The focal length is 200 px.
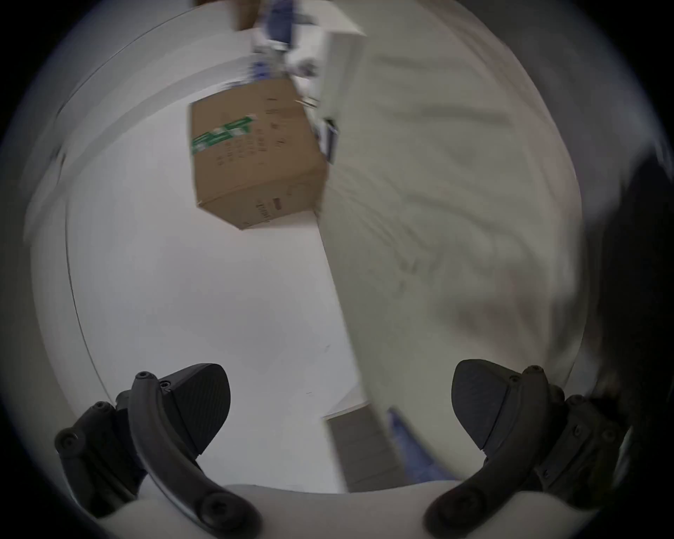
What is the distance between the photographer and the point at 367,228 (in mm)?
486

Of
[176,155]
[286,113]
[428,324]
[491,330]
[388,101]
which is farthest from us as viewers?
[176,155]

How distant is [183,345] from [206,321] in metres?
0.299

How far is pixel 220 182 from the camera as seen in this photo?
0.584m

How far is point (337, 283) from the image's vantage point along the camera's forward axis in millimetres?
1061

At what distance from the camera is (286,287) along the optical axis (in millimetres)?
1241

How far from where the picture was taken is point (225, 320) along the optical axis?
45.69 inches

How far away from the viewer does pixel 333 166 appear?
0.585 meters

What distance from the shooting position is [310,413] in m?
1.300

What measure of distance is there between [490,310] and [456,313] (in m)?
0.067

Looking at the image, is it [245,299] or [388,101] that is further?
[245,299]

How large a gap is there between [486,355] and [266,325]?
123.6 cm

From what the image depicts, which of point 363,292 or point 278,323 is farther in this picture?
point 278,323

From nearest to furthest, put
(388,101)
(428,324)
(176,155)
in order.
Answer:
(388,101)
(428,324)
(176,155)

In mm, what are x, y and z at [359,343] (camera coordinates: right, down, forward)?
(113, 356, 929)

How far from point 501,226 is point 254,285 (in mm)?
1256

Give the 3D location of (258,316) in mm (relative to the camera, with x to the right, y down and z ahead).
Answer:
(-506, 302, 1207)

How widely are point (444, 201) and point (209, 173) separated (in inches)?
29.04

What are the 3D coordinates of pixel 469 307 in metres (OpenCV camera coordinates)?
(0.180, 0.051, 0.228)

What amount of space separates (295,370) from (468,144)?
145.8 centimetres

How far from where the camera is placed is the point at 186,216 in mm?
1071

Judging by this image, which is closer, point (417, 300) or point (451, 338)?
point (451, 338)

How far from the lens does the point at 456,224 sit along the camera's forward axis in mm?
218
